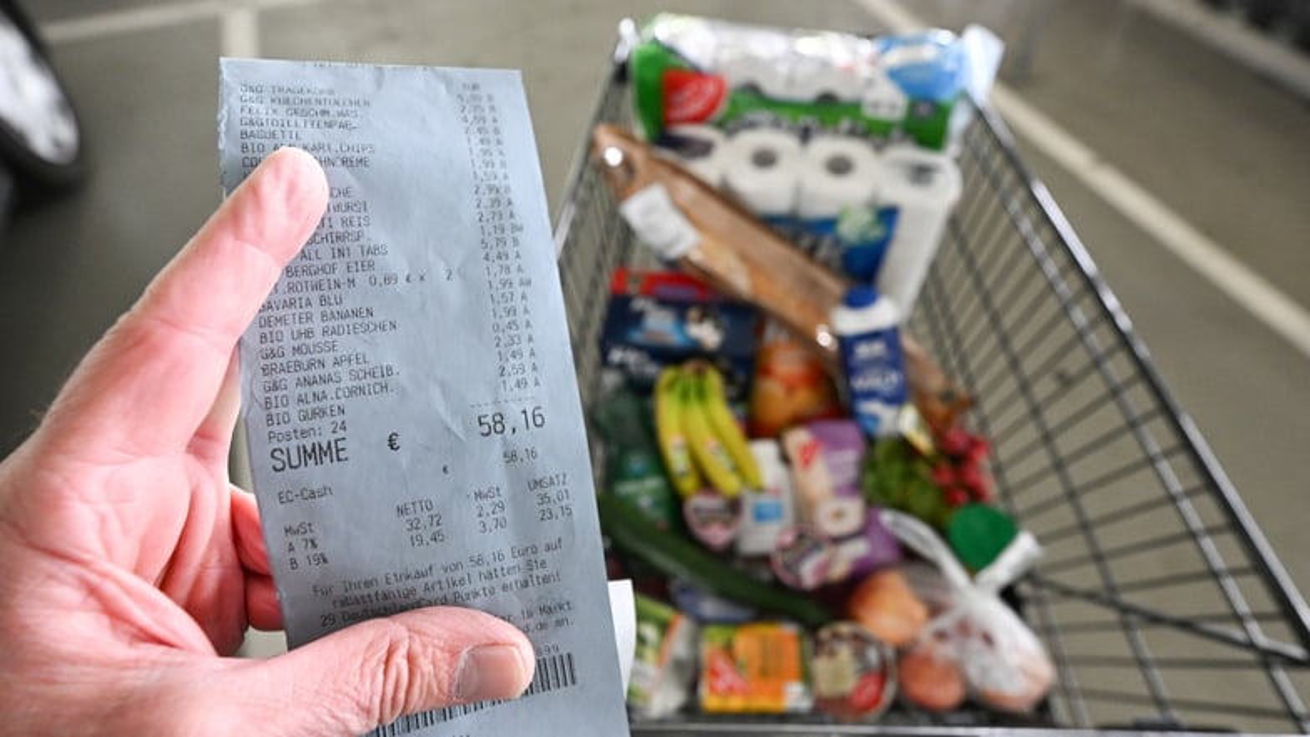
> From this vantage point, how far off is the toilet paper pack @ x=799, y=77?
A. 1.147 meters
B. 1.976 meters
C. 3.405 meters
A
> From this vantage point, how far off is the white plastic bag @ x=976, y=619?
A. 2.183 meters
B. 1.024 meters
B
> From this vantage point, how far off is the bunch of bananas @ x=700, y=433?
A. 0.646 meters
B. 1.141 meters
B
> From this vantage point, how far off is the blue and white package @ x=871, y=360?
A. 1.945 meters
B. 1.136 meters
B
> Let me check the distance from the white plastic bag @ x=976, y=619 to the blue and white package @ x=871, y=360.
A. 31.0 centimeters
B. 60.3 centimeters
A
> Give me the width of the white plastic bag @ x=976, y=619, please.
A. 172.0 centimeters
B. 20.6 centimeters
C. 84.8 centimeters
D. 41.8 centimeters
B
